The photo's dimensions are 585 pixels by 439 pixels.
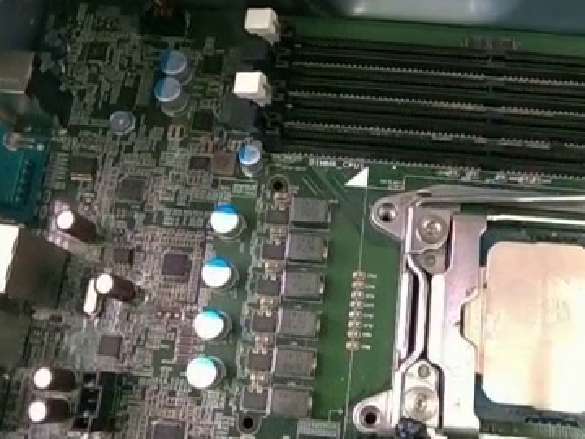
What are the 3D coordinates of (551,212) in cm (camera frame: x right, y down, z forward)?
(7.3, -0.2, 17.5)

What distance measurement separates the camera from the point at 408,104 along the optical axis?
19.0 cm

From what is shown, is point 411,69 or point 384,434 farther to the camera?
point 411,69

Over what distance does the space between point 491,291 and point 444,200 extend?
0.029m

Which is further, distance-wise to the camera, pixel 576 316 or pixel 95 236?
pixel 95 236

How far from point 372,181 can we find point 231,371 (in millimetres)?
67

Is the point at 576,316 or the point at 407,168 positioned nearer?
the point at 576,316

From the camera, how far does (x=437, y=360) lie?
16.7 centimetres

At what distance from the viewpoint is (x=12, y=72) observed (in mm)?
179

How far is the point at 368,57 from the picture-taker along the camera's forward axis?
0.633 ft

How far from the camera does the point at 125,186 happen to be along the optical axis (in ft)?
0.638

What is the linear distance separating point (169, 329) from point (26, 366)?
0.041m

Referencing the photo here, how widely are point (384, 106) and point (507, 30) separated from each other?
4.8cm

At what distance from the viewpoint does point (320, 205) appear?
0.592 ft

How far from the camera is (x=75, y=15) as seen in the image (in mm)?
212

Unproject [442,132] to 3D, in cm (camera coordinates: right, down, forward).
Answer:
(4.5, -2.6, 18.9)

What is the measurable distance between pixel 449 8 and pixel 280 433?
13.6cm

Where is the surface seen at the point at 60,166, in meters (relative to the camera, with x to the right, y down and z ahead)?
(-0.069, -0.016, 0.199)

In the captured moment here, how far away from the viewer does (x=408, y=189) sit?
0.186m

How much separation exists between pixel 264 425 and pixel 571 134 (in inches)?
4.71

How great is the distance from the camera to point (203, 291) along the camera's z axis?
0.184m
